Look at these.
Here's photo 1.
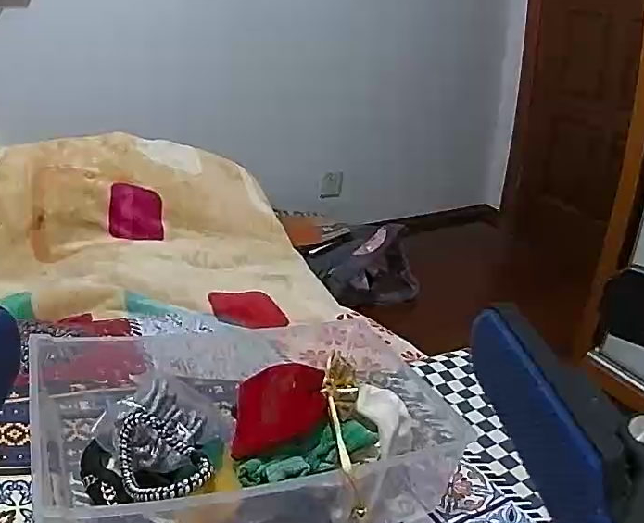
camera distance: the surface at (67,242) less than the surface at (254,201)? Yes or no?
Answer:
yes
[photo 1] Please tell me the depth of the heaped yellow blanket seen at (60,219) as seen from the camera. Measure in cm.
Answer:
74.4
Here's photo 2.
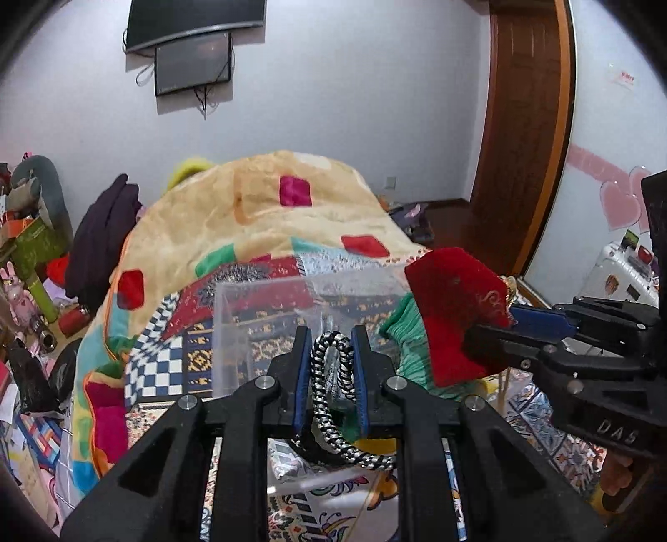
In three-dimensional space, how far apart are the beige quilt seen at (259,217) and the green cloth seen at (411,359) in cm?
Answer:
50.0
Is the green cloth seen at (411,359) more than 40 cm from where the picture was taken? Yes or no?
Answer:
no
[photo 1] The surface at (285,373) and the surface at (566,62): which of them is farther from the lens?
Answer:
surface at (566,62)
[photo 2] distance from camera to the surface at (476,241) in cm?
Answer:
166.4
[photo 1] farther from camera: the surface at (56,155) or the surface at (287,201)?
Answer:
surface at (287,201)
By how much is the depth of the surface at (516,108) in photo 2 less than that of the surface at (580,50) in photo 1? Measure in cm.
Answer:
67.3
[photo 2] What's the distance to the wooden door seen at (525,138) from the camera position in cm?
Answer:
130.0
